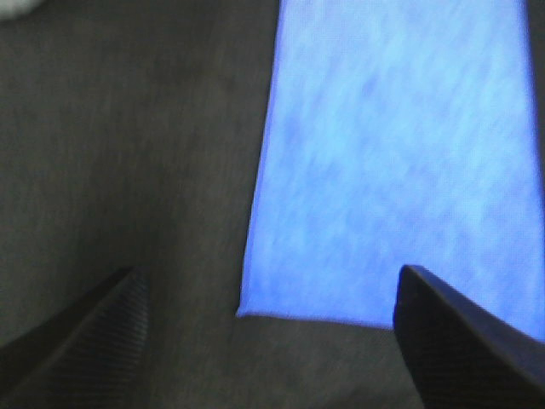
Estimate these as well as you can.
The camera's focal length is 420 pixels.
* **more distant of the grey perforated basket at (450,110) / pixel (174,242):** no grey perforated basket in this image
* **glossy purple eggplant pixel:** no glossy purple eggplant in this image
* **nearer of the towel at (392,163) and pixel (224,279):** pixel (224,279)
